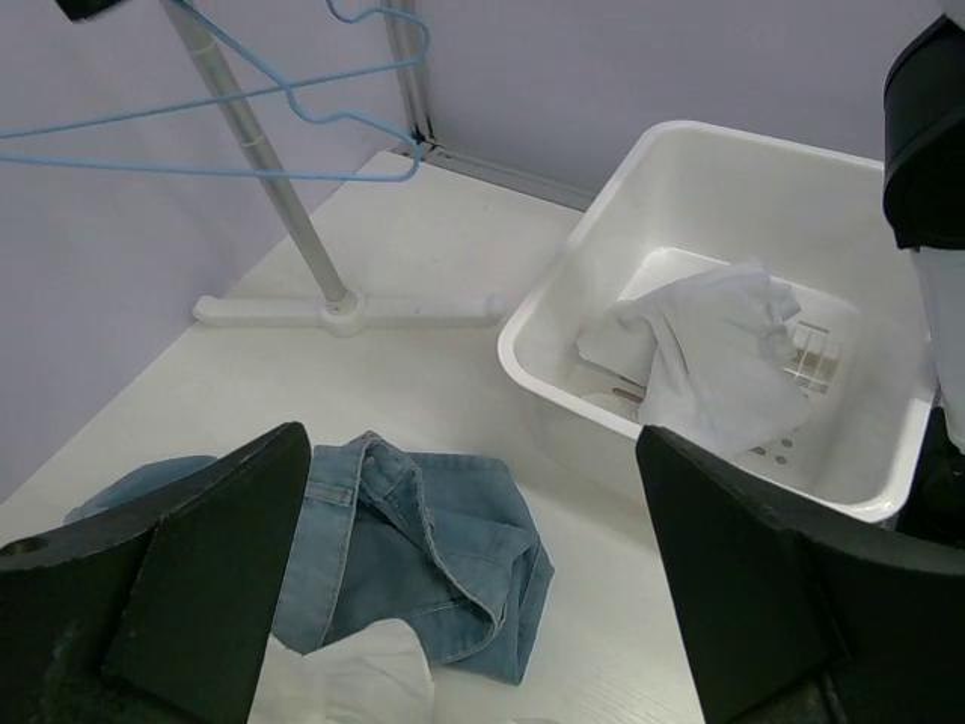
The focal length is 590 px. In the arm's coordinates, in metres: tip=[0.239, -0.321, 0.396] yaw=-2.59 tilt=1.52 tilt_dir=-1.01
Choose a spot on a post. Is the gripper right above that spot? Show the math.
Post: at (264, 159)
Where the gripper would land: (533, 692)
Gap right in the picture ≈ -0.202 m
Gap up in the picture ≈ 0.365 m
Picture right, in the arm's axes = (cos(yaw), sin(yaw)) = (cos(-2.59), sin(-2.59)) = (-0.852, -0.524)
Picture up, in the arm's axes = (-sin(yaw), cos(yaw)) = (0.524, -0.852)
Move = gap right × picture right + gap up × picture up = -0.202 × (-0.852, -0.524) + 0.365 × (0.524, -0.852) = (0.363, -0.205) m
New position = tip + move = (0.239, -0.321) + (0.363, -0.205) = (0.602, -0.526) m
Distance to move = √(0.363² + (-0.205)²) = 0.417 m
Lined up (within 0.02 m)? 0.417 ≥ 0.02, so no
